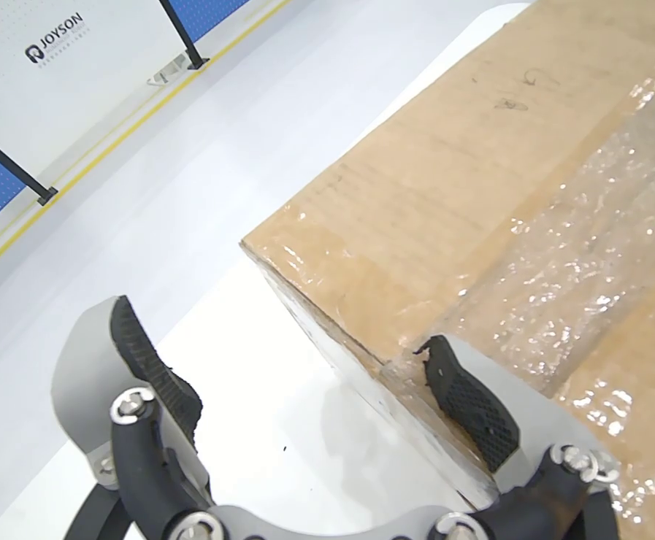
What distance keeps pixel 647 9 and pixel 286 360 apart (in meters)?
0.348

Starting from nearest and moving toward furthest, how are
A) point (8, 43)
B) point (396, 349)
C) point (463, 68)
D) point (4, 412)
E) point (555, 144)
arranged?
point (396, 349) < point (555, 144) < point (463, 68) < point (4, 412) < point (8, 43)

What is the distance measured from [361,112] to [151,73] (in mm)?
1685

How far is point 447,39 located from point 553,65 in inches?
81.28

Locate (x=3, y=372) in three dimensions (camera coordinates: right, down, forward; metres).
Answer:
(-1.400, 0.431, 1.404)

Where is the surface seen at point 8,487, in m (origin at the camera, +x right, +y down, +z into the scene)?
(-1.096, 0.734, 1.050)

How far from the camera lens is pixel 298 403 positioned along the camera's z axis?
29.2 cm

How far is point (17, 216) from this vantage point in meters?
2.206

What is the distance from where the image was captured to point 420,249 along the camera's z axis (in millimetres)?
134

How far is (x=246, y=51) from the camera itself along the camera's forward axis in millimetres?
2580

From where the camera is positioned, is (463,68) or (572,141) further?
(463,68)

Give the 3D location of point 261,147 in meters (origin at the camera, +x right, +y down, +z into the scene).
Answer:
(-0.322, -0.599, 1.786)

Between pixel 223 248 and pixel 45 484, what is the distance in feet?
3.841

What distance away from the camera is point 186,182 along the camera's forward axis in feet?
5.941

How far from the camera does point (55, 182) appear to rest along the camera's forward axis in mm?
2291

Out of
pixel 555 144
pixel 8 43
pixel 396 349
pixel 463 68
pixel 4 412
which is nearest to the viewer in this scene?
pixel 396 349

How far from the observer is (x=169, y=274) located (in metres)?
1.431

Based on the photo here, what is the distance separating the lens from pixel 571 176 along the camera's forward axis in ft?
0.510

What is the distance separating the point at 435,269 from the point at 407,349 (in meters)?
0.032

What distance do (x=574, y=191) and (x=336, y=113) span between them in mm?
1756

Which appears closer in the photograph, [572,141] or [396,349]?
[396,349]

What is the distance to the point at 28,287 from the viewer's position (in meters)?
1.729

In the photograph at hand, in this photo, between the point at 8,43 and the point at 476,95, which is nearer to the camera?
the point at 476,95
